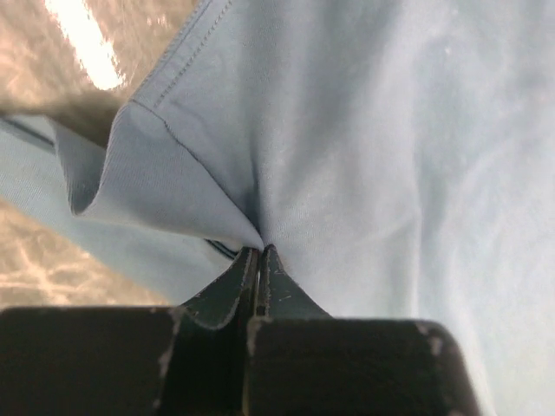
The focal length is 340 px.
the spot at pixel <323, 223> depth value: 19.3 cm.
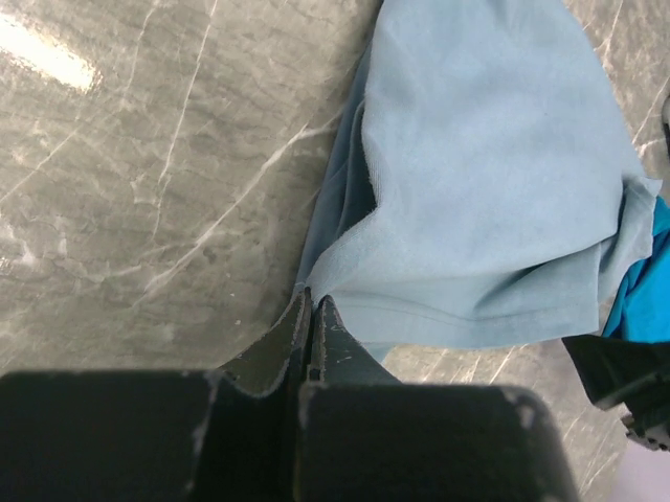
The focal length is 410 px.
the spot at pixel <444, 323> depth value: 28.2 cm.
